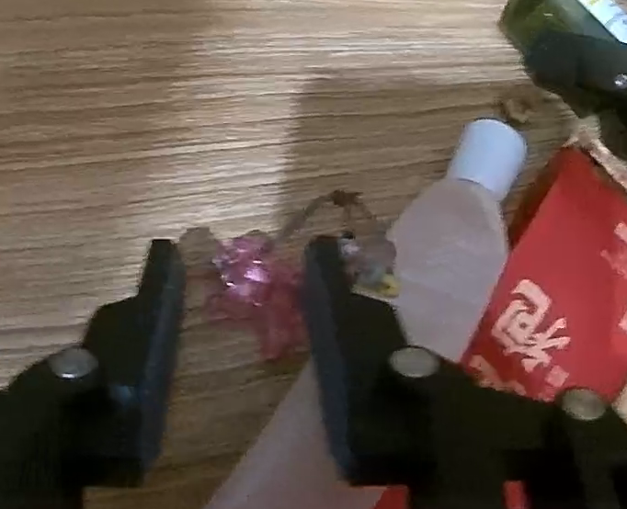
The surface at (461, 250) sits six inches from the camera.
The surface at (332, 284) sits four inches from the camera.
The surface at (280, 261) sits six inches from the camera.
